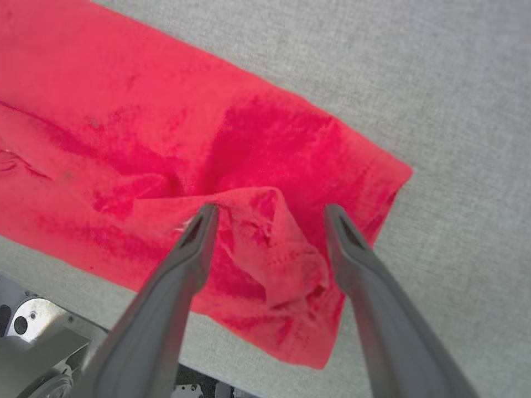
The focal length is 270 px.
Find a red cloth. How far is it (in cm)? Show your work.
Pixel: (138, 131)
Endpoints: (81, 268), (182, 42)
Size in pixels = √((182 - 81)² + (268 - 42)²) = 248 px
Actual size ≈ 14.0 cm
Distance from the camera = focal length × actual size / size in pixels = 270 × 14.0 / 248 = 15.2 cm
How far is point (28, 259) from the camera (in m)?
0.177
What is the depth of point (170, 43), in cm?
14.3
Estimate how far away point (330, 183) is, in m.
0.138
